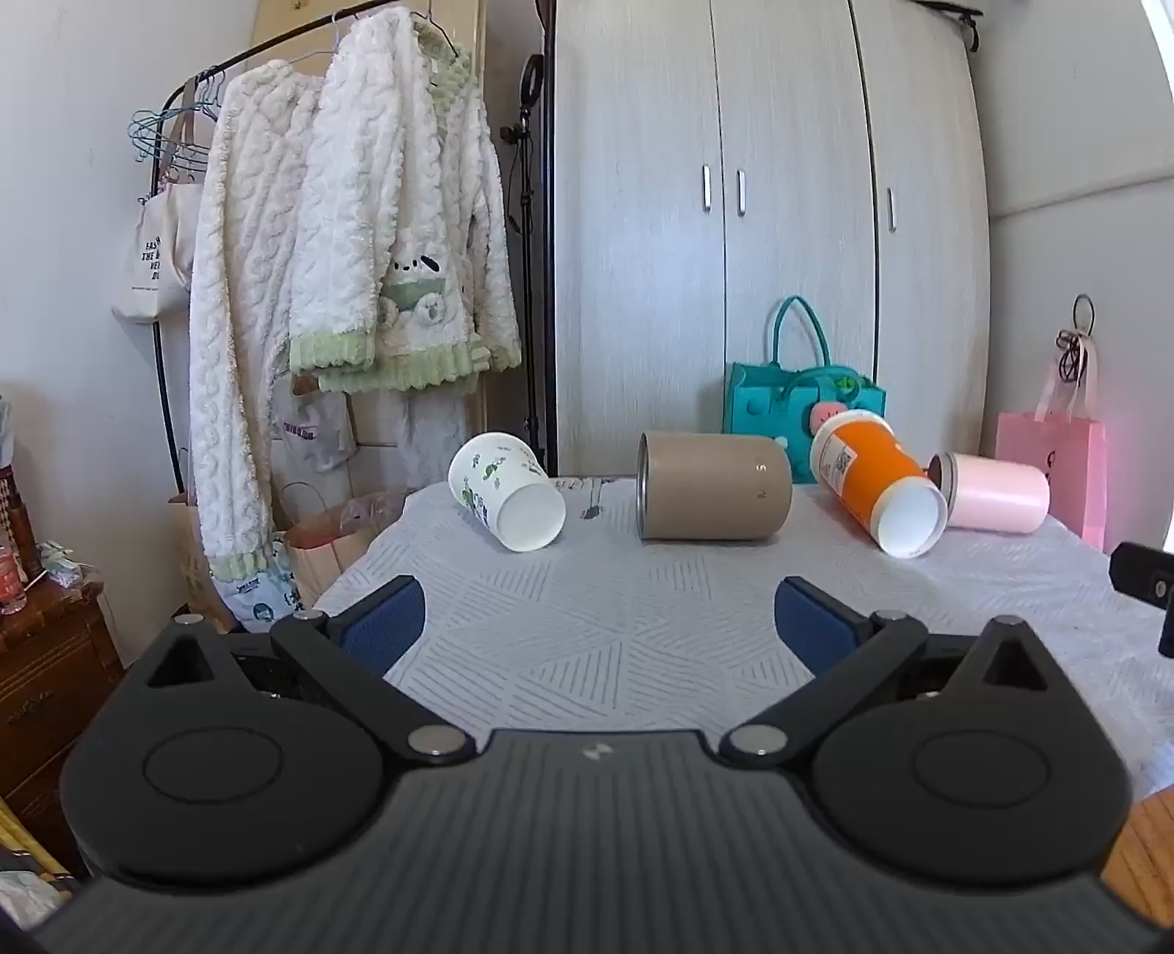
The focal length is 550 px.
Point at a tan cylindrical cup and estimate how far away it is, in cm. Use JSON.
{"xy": [698, 485], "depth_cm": 35.6}
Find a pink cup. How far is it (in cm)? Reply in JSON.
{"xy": [988, 494], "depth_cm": 36.3}
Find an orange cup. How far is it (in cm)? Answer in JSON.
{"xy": [858, 459], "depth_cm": 39.2}
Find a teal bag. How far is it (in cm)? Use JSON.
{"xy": [768, 402], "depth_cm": 90.3}
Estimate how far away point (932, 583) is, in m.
0.31
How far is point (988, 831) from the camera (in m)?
0.03
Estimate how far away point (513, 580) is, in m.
0.33
